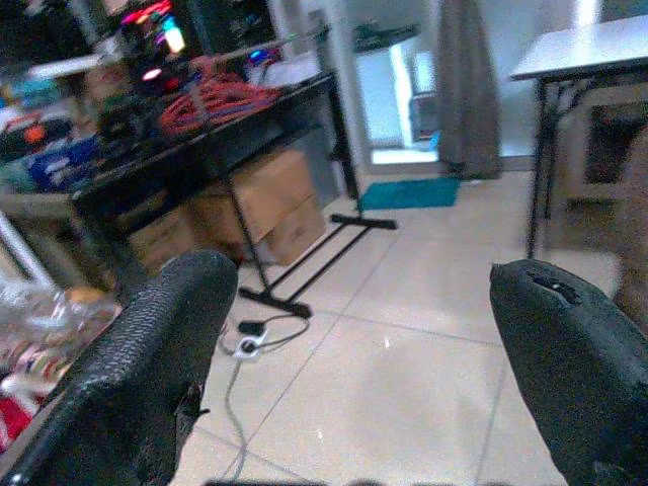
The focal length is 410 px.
<question>Next: the spot at pixel (593, 366) or the spot at pixel (19, 253), which is closer to the camera?</question>
<answer>The spot at pixel (593, 366) is closer to the camera.</answer>
<question>Please tell me the depth of the spot at pixel (147, 166) as seen from the camera.</question>
<answer>Roughly 115.0 centimetres.</answer>
<question>From where the camera sits, does the spot at pixel (204, 306) lie nearer than the spot at pixel (312, 319)? True or false?</question>
<answer>true</answer>
